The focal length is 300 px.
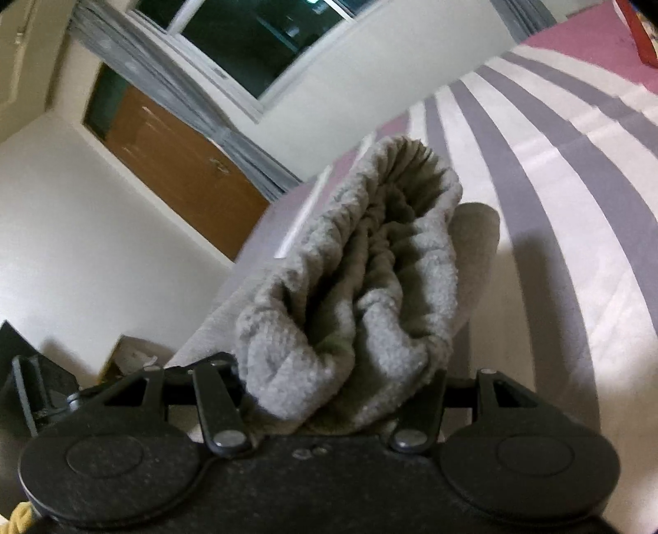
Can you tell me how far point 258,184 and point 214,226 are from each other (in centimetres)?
80.5

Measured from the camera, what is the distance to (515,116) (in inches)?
14.80

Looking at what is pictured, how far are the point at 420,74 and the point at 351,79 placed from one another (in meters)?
0.383

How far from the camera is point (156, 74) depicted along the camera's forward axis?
1.435 m

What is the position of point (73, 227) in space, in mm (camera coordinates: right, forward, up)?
(-1930, 1793, 411)

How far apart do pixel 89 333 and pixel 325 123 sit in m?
2.136

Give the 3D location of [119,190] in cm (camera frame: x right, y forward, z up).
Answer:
(-176.0, 218.8, 78.8)

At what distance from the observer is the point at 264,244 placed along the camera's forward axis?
0.973m

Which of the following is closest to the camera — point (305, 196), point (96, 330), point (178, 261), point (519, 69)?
point (519, 69)

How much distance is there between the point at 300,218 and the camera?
0.885 meters

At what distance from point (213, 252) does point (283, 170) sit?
1212 mm

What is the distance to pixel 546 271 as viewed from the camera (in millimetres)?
207

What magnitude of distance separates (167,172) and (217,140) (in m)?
0.762

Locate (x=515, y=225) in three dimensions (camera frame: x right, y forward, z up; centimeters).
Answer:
(20.4, 26.5, 5.6)

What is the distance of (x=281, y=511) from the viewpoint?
38mm

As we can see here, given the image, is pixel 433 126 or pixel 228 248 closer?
pixel 433 126

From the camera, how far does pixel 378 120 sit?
1.553m

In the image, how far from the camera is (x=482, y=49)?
3.501 feet

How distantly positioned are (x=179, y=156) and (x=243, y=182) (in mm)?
590

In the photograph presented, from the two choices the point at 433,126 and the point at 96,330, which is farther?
the point at 96,330

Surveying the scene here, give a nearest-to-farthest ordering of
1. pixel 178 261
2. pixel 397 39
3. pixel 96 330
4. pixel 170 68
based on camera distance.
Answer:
pixel 397 39
pixel 170 68
pixel 96 330
pixel 178 261

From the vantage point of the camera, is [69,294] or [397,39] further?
[69,294]

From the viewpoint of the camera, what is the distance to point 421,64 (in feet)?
4.098
